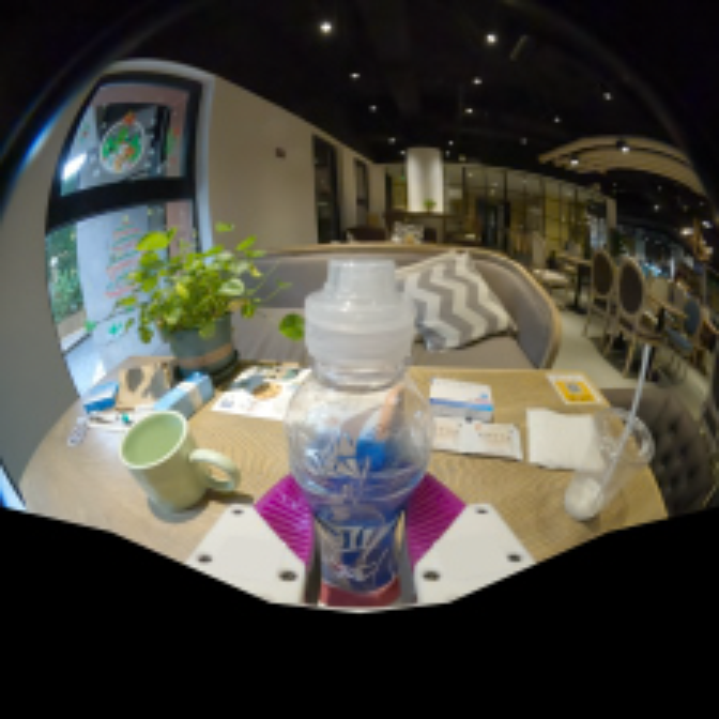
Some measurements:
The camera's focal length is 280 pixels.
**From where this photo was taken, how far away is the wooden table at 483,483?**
27.6 centimetres

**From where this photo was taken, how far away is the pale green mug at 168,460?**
21.1 centimetres

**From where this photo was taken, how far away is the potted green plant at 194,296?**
39.0 centimetres

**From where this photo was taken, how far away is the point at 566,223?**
438.0 centimetres

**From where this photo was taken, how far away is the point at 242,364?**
54.1 centimetres

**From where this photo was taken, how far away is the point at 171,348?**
43.7 centimetres

